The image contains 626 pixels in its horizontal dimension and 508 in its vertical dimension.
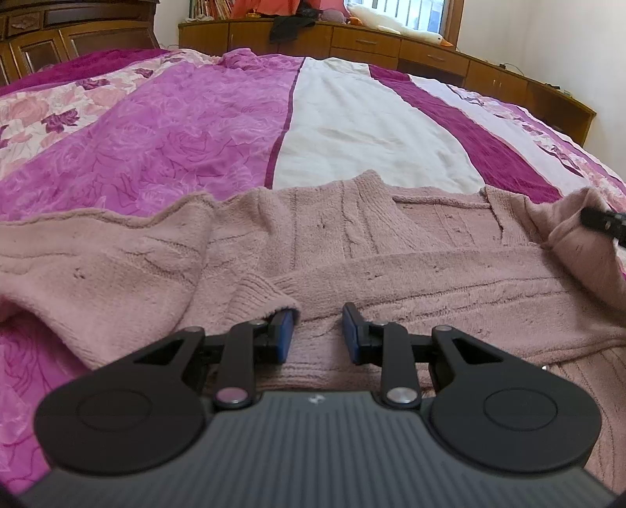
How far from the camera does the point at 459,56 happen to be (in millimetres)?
1803

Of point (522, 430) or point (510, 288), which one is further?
point (510, 288)

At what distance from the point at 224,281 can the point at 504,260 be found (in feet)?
0.734

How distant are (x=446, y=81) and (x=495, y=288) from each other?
2.386 m

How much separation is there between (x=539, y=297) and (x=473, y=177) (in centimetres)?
22.2

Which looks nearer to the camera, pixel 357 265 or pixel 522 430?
pixel 522 430

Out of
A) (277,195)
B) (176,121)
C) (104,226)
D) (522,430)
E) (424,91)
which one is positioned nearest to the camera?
(522,430)

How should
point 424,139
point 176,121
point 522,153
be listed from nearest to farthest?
point 176,121 < point 424,139 < point 522,153

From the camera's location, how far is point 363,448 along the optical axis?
0.044m

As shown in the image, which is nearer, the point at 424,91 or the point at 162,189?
the point at 162,189

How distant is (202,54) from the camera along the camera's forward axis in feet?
3.361

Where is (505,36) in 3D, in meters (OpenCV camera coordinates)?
(1.870, -2.032, 1.886)

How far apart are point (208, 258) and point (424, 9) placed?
123.70 inches

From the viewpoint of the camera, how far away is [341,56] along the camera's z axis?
184.5 cm

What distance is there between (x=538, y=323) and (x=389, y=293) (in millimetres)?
123

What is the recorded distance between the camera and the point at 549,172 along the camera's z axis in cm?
43.9

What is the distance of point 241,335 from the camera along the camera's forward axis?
90 millimetres

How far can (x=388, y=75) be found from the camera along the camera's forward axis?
1023 mm

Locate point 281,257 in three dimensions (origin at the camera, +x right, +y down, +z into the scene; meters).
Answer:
(-0.024, 0.012, 0.191)

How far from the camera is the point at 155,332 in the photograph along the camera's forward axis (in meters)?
0.122

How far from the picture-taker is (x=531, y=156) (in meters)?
0.492

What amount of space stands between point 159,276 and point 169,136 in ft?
0.853

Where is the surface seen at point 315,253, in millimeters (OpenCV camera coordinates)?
(-1, 9, 202)
